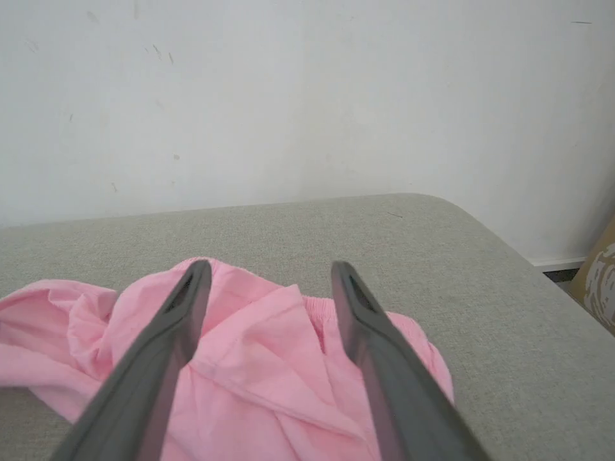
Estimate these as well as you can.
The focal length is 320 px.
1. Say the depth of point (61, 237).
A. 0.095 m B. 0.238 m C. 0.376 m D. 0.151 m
C.
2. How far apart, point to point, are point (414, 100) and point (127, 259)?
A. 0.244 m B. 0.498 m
B.
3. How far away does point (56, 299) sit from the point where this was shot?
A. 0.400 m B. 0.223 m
B.
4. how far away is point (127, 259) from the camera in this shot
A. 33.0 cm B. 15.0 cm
A.
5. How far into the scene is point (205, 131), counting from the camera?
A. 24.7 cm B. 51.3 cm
B.
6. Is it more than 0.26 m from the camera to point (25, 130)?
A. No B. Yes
B.
